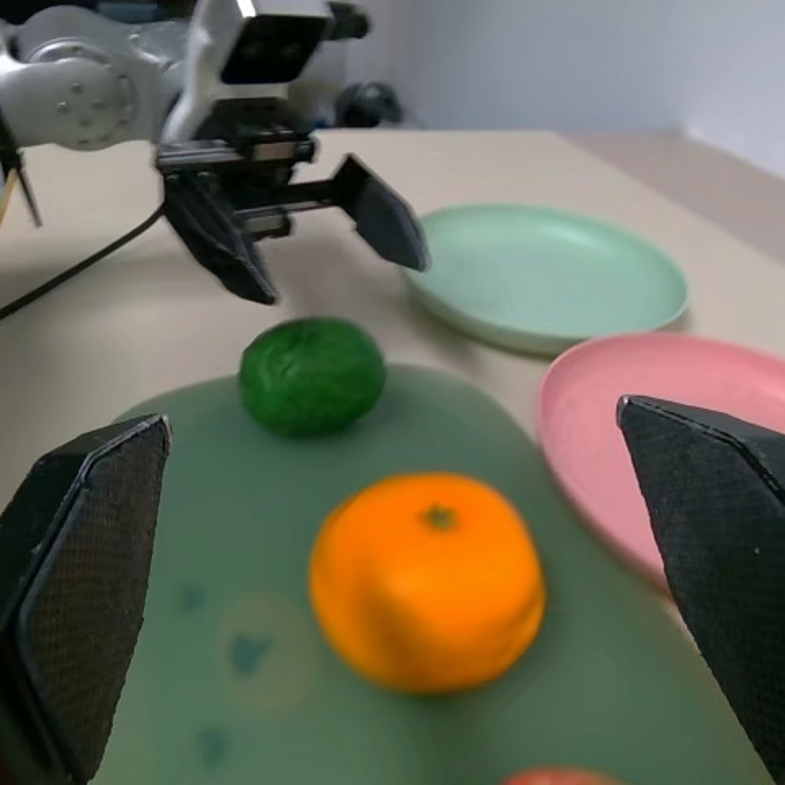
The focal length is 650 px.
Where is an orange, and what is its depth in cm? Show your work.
Location: (426, 563)
Endpoints: (312, 605), (538, 560)
Apparent size = sqrt((538 - 312)^2 + (605 - 560)^2) = 230 px
Real size: about 7.0 cm
Distance = focal length * real size / apparent size = 650 * 7.0 / 230 = 19.8 cm
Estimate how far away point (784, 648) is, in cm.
6.5
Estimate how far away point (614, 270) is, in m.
0.469
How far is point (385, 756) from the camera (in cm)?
19.4
